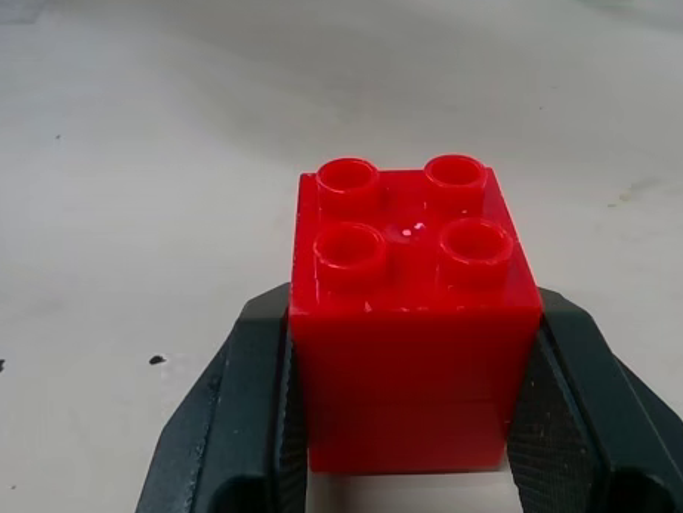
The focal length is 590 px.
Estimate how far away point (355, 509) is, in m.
0.088
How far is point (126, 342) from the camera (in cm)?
10.8
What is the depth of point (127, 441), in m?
0.095
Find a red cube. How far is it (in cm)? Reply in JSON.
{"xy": [414, 312], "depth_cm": 6.9}
